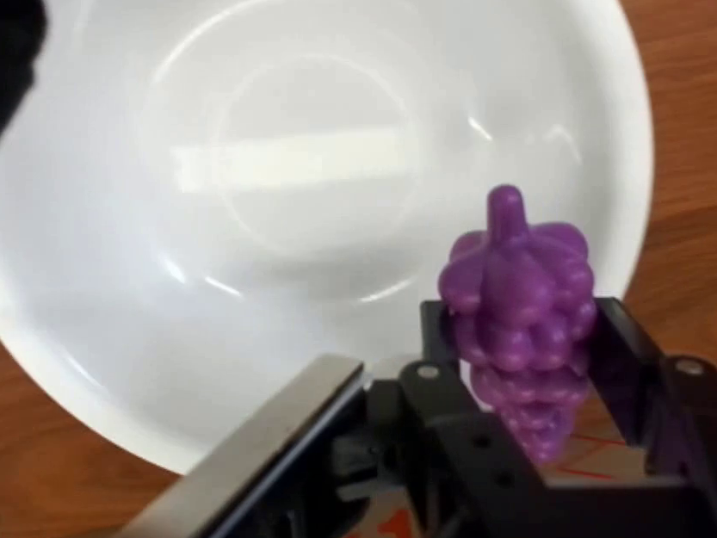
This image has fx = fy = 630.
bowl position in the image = (632, 130)
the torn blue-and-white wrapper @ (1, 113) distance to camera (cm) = no torn blue-and-white wrapper in this image
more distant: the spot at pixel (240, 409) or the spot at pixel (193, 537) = spot at pixel (240, 409)
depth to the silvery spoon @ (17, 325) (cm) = not visible
